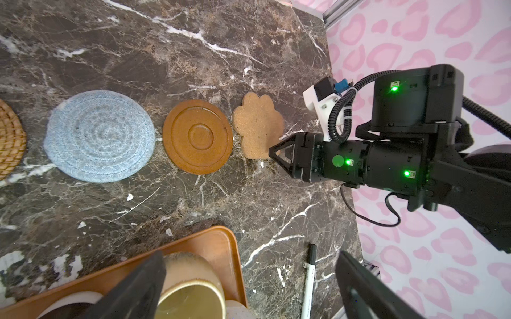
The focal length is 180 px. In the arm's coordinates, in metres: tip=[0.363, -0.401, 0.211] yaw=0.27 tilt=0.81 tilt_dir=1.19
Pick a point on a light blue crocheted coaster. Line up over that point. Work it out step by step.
Light blue crocheted coaster: at (100, 140)
Spot straight below the gripper: (172, 215)
Gap right in the image: about -0.088 m
Gap up in the image: about 0.091 m
Image right, in the arm's axes = (cos(yaw), sin(yaw)) = (cos(0.27), sin(0.27)) = (0.964, 0.267)
Image up, in the arm's axes = (-sin(yaw), cos(yaw)) = (-0.267, 0.964)
Move = gap right * image right + gap up * image up = -0.088 * (0.964, 0.267) + 0.091 * (-0.267, 0.964) = (-0.109, 0.064) m
New position = tip + move = (0.363, -0.401) + (-0.109, 0.064) = (0.254, -0.337) m
Distance to move = sqrt((-0.109)^2 + 0.064^2) = 0.126 m
Lined up before the move (within 0.02 m)? 0.126 >= 0.02, so no
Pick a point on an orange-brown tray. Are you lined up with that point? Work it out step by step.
Orange-brown tray: at (213, 243)
Spot straight below the gripper: (172, 215)
Gap right in the image: about 0.063 m
Gap up in the image: about -0.043 m
Image right, in the arm's axes = (cos(yaw), sin(yaw)) = (cos(0.27), sin(0.27)) = (0.964, 0.267)
Image up, in the arm's axes = (-sin(yaw), cos(yaw)) = (-0.267, 0.964)
Move = gap right * image right + gap up * image up = 0.063 * (0.964, 0.267) + (-0.043) * (-0.267, 0.964) = (0.072, -0.025) m
New position = tip + move = (0.363, -0.401) + (0.072, -0.025) = (0.435, -0.426) m
Distance to move = sqrt(0.072^2 + (-0.025)^2) = 0.076 m
Lined up (within 0.02 m)? 0.076 >= 0.02, so no
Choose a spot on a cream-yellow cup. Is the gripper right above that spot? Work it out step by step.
Cream-yellow cup: at (192, 297)
Spot straight below the gripper: (172, 215)
Gap right in the image: about 0.031 m
Gap up in the image: about -0.105 m
Image right, in the arm's axes = (cos(yaw), sin(yaw)) = (cos(0.27), sin(0.27)) = (0.964, 0.267)
Image up, in the arm's axes = (-sin(yaw), cos(yaw)) = (-0.267, 0.964)
Move = gap right * image right + gap up * image up = 0.031 * (0.964, 0.267) + (-0.105) * (-0.267, 0.964) = (0.058, -0.093) m
New position = tip + move = (0.363, -0.401) + (0.058, -0.093) = (0.421, -0.494) m
Distance to move = sqrt(0.058^2 + (-0.093)^2) = 0.110 m
Lined up (within 0.02 m)? 0.110 >= 0.02, so no
